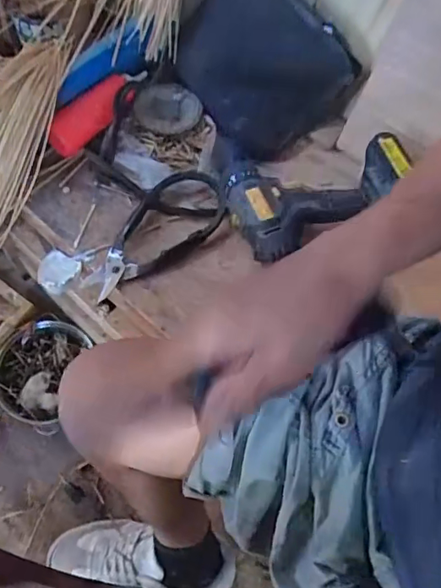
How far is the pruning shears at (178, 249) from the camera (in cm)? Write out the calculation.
Opposite edges: (102, 273), (221, 185)
True size across the line of sight ≈ 18.9 cm
Size in pixels = √((221 − 102)² + (273 − 185)²) = 148 px
Focal length ≈ 510 px
Distance from the camera = focal length × true size / size in pixels = 510 × 18.9 / 148 = 65.1 cm
